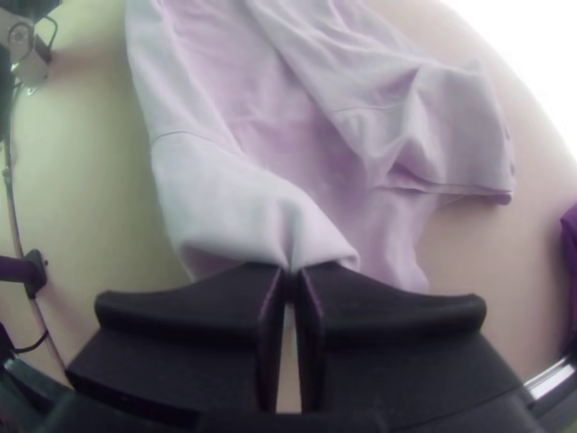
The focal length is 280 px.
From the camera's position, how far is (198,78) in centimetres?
24.0

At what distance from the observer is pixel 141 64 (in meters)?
0.176

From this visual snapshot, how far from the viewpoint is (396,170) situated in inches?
8.39

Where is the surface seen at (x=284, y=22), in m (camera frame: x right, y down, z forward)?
(-0.005, -0.220, 0.257)

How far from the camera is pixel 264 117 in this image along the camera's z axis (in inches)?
9.39

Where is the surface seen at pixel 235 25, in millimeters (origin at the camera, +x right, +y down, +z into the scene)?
(-66, -226, 267)

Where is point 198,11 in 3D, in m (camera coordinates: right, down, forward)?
(-0.120, -0.260, 0.269)

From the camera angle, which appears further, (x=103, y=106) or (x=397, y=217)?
(x=103, y=106)

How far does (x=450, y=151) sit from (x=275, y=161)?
15.9cm

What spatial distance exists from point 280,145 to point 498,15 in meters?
0.585

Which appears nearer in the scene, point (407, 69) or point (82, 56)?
point (407, 69)

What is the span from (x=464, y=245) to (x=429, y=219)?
0.049 m

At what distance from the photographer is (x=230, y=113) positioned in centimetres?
23.7

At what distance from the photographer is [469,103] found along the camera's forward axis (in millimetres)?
193

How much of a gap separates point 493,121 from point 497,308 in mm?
192

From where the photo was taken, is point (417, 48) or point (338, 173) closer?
point (338, 173)

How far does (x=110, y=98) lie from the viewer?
26.3 cm

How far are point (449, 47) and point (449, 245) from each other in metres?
0.280

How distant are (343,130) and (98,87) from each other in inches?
12.32

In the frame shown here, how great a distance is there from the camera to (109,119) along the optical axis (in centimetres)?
25.7

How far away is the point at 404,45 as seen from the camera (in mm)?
281
